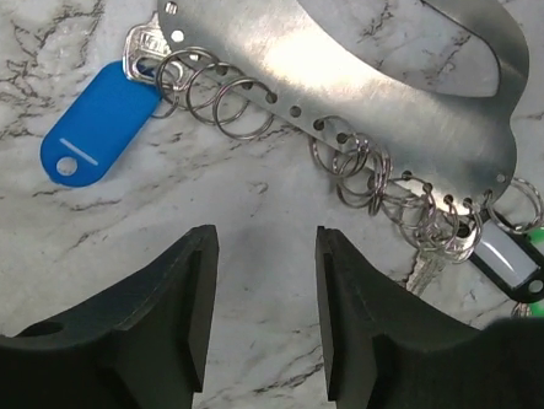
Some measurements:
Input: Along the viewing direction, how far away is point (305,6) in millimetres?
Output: 170
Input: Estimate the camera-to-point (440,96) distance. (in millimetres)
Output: 183
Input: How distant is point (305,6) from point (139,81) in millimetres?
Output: 65
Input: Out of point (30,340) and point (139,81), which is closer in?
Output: point (30,340)
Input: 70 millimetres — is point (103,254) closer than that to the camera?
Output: Nope
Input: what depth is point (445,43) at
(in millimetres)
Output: 179
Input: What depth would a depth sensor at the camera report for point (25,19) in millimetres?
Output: 160
